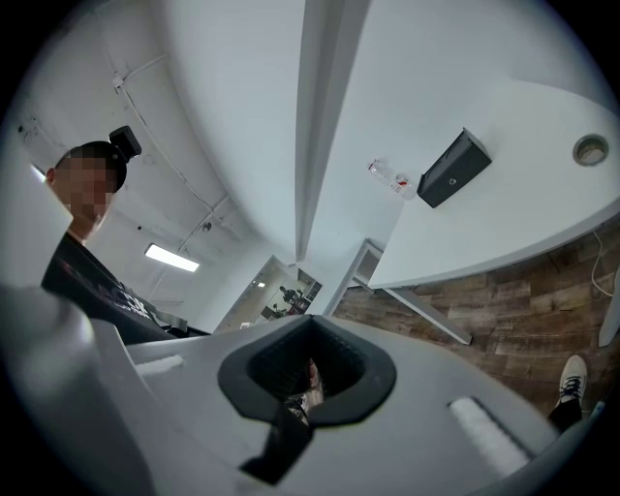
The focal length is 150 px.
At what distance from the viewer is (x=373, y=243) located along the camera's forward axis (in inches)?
53.40

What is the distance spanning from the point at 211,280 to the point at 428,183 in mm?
4432

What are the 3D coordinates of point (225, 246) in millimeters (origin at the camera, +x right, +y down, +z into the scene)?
(-2280, 35, 3537)

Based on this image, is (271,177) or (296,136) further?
(271,177)

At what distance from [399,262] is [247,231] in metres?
3.922

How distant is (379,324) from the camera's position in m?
1.474

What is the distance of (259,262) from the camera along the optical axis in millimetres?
3696

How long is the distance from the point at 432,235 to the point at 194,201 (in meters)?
2.949

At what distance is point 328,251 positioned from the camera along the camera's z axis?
2.156m

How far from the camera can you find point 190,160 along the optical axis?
1.528 m

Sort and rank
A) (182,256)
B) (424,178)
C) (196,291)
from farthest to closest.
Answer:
(196,291)
(182,256)
(424,178)

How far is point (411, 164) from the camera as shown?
60.3 centimetres

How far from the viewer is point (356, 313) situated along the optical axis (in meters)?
2.150

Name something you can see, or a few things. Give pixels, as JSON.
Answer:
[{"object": "box", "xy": [453, 168]}]

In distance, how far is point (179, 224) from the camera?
201.0 centimetres

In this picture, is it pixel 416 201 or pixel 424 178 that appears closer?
pixel 424 178

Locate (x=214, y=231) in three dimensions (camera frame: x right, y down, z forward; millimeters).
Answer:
(-2163, -317, 2909)

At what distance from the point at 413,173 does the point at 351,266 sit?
81.7cm
